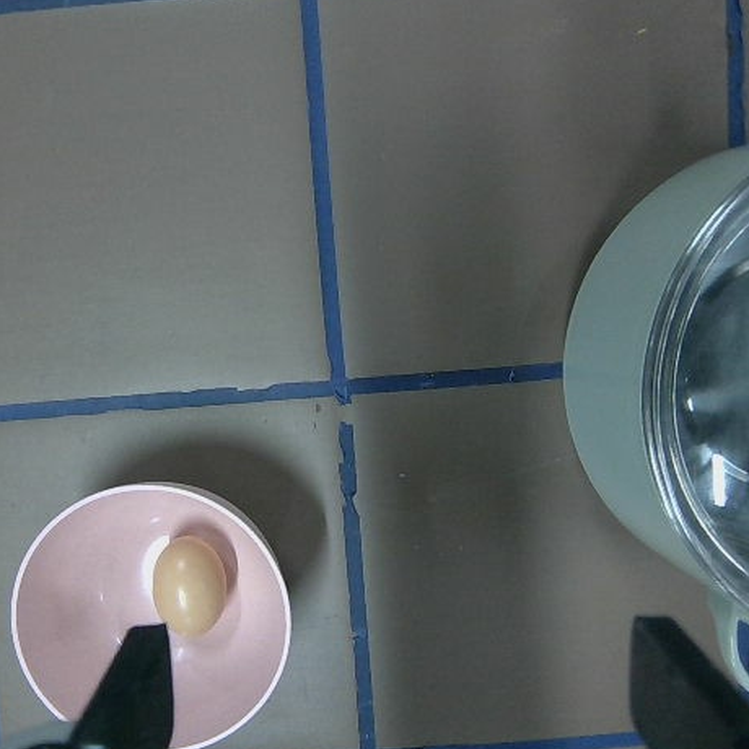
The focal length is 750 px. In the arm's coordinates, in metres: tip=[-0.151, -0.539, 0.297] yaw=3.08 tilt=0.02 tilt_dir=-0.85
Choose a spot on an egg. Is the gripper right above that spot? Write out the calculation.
Egg: at (189, 586)
Going straight down, the gripper lands at: (366, 423)
Offset right in the image ≈ -0.102 m
Offset up in the image ≈ -0.089 m
Image right, in the arm's axes = (cos(yaw), sin(yaw)) = (cos(3.08), sin(3.08)) = (-0.998, 0.062)
Image up, in the arm's axes = (-sin(yaw), cos(yaw)) = (-0.062, -0.998)
Move = offset right · image right + offset up · image up = -0.102 · (-0.998, 0.062) + (-0.089) · (-0.062, -0.998) = (0.107, 0.082) m
Goal = tip + move = (-0.151, -0.539) + (0.107, 0.082) = (-0.044, -0.457) m
Length of the move = √(0.107² + 0.082²) = 0.135 m
Lined up (within 0.02 m)? 0.135 ≥ 0.02, so no
